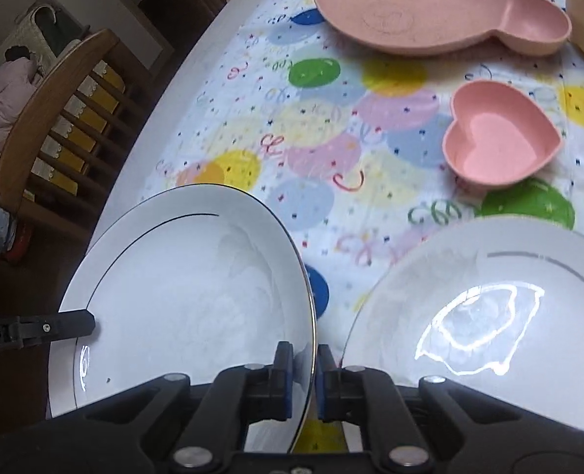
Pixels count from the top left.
**Camera-wise, the tablecloth at (x=359, y=162) or the point at (x=413, y=5), which is closer? Tell me briefly.**
It looks like the tablecloth is nearer.

**Distance of the white plate at (x=192, y=294) from the lens? Tell me briefly.**
It's 20 centimeters away.

**Which one is closer to the lens, the point at (x=447, y=217) or the point at (x=167, y=61), in this image? Tell me briefly.**
That would be the point at (x=447, y=217).

**Guess how far the point at (x=423, y=212) is from the lens. Tell me briefly.**
Depth: 19 centimeters.

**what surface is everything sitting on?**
A table with a white cloth covered in colorful balloon and confetti patterns.

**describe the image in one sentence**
A black gripper is at a white plate, with another white plate, a small pink heart-shaped dish and a larger pink dish nearby.

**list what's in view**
two white plates, pink heart-shaped dish, larger pink dish, patterned tablecloth, wooden chair, black gripper

